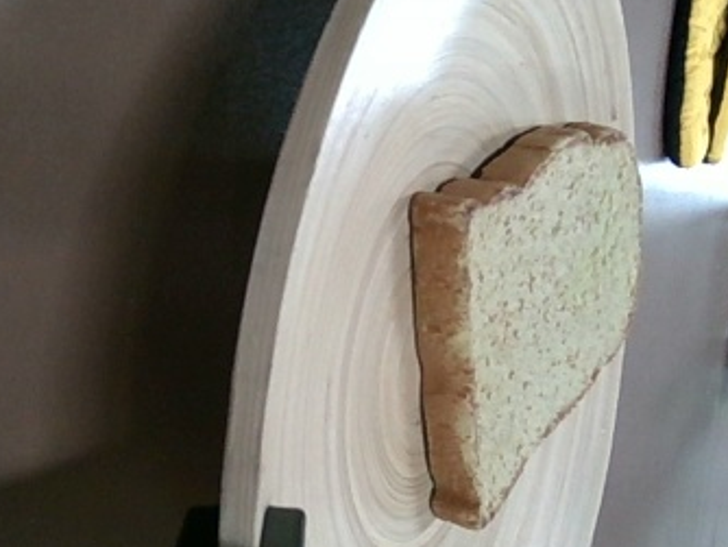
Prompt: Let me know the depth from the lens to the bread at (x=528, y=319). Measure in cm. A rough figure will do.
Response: Around 29cm.

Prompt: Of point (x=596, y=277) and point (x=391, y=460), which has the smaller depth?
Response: Point (x=391, y=460).

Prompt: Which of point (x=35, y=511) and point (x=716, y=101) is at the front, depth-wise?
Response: Point (x=35, y=511).

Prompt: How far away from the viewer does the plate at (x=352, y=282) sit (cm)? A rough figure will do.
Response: Around 23cm.

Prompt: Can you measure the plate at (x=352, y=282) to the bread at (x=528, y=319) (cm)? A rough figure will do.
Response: Around 9cm.

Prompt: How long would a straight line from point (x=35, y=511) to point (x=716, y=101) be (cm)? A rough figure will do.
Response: Around 65cm.

